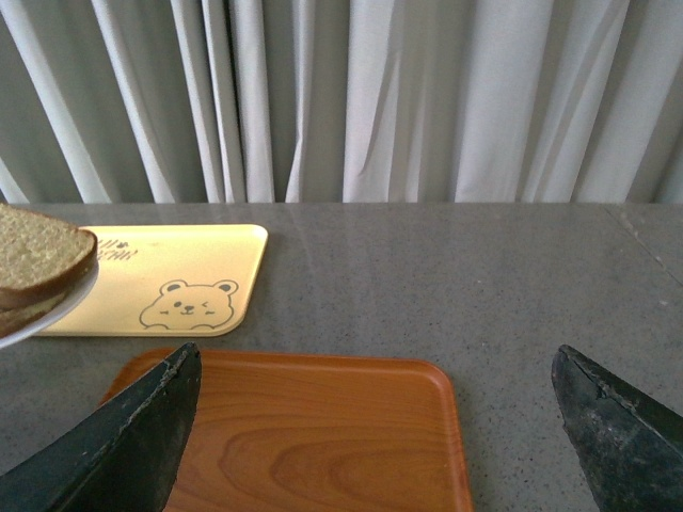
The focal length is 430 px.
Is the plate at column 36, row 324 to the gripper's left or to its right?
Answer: Left
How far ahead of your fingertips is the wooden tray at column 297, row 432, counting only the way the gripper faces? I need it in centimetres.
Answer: Roughly 16 centimetres
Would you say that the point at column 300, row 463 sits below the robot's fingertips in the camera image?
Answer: Yes
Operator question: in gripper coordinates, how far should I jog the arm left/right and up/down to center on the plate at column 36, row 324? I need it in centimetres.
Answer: 23 centimetres left, 12 centimetres down
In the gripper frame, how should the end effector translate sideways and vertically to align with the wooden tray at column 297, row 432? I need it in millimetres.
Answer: 45 millimetres left, 228 millimetres down
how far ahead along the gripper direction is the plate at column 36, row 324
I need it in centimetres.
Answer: Roughly 16 centimetres
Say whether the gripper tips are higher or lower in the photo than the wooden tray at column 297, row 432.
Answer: Higher
